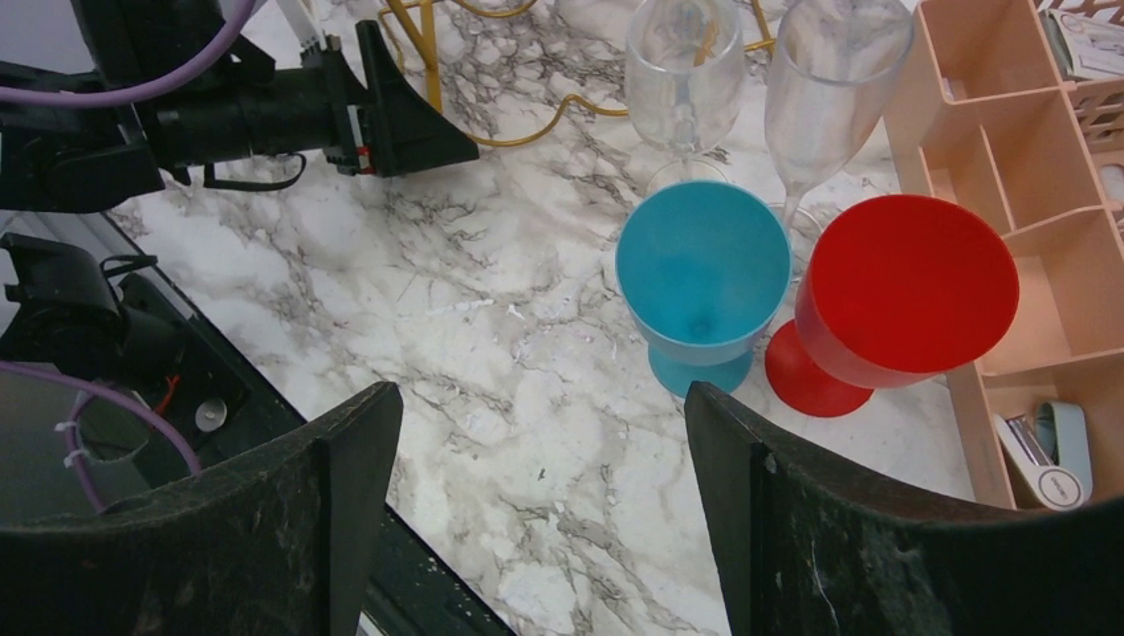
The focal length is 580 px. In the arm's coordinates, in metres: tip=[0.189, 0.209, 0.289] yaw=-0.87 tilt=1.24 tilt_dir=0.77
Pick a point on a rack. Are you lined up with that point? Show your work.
Rack: pixel (1005, 133)
Where the gripper would land if lowered vertically: (638, 483)
Offset right in the picture ~ 0.256 m
Offset up in the picture ~ 0.208 m
Picture right, in the arm's axes = (cos(yaw), sin(yaw)) = (cos(-0.87), sin(-0.87)) = (0.645, -0.764)
Picture up, in the arm's axes = (-sin(yaw), cos(yaw)) = (0.764, 0.645)
Move = offset right * picture right + offset up * picture up = 0.256 * (0.645, -0.764) + 0.208 * (0.764, 0.645) = (0.324, -0.061) m
Goal = tip + move = (0.189, 0.209) + (0.324, -0.061) = (0.513, 0.148) m
Length of the move = sqrt(0.324**2 + (-0.061)**2) = 0.330 m
Lined up (within 0.02 m)? 0.330 >= 0.02, so no
